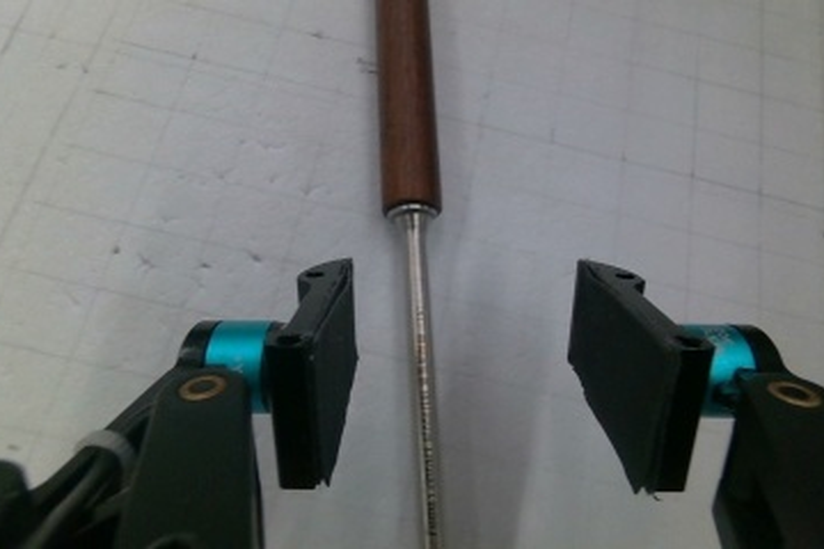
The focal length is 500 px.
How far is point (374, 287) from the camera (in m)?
0.144
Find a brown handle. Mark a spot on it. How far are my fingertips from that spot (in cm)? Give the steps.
Where the fingertips would meet: at (459, 307), depth ≈ 11.4 cm
Brown handle: at (408, 120), depth ≈ 14.4 cm
Ahead = object depth − fingertip depth = 14.4 − 11.4 = 3.0 cm
Right of the fingertips ≈ -1.2 cm
Down from the fingertips ≈ -5.2 cm
Straight-line distance = √(ahead² + right² + down²) = √(3.0² + (-1.2)² + (-5.2)²) = 6.1 cm
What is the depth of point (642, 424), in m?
0.076
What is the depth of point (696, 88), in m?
0.176
